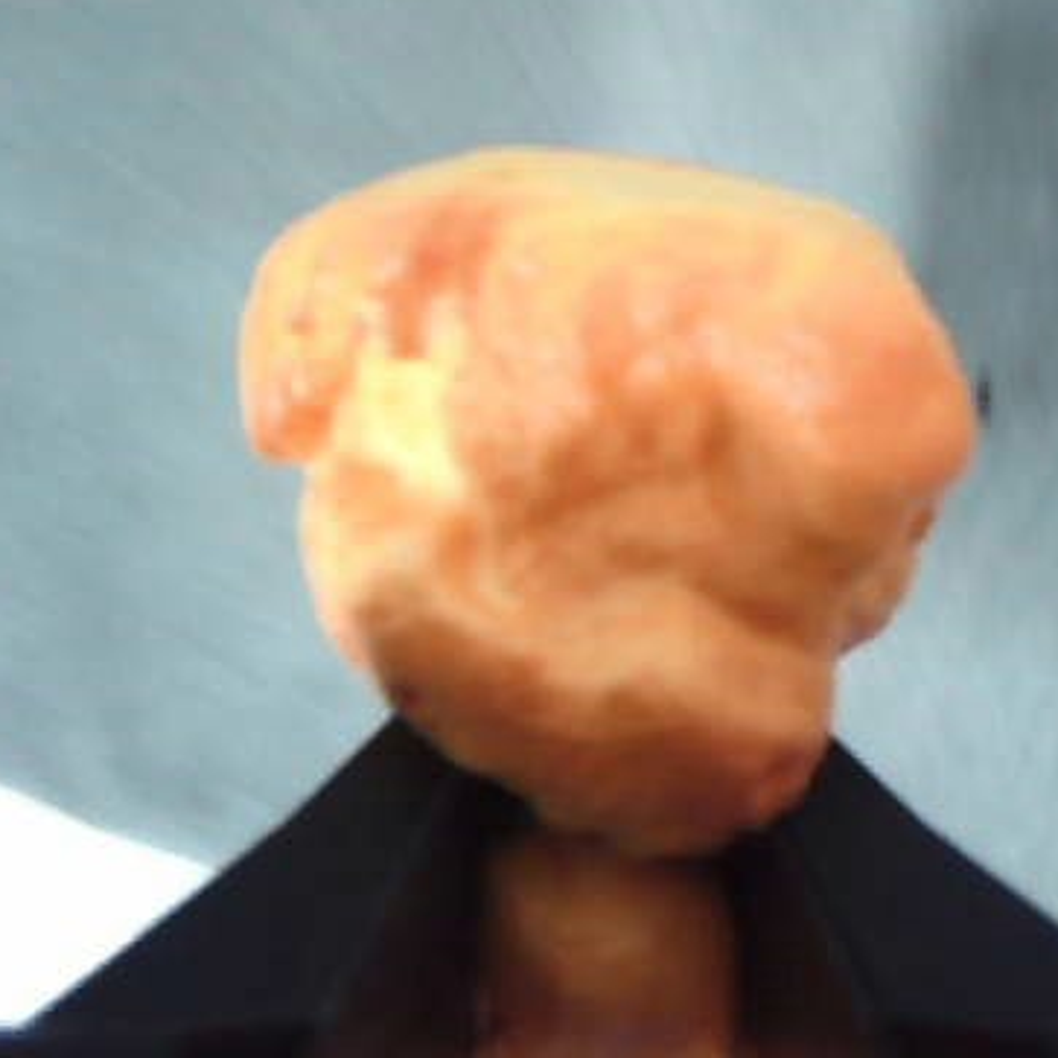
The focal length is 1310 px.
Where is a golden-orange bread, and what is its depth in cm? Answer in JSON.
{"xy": [625, 418], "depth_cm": 8.0}
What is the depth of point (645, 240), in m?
0.09
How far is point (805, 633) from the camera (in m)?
0.08
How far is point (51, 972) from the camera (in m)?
0.28
